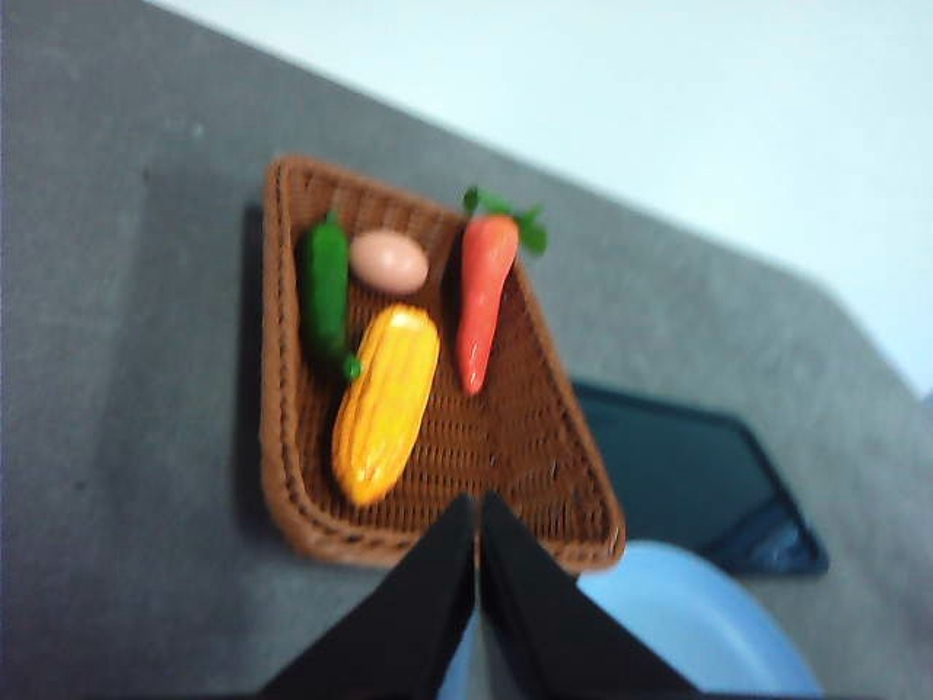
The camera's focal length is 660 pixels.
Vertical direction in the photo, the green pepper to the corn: down.
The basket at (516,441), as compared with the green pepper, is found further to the right in the image.
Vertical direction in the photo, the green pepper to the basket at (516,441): down.
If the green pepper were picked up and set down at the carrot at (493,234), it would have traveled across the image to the right.
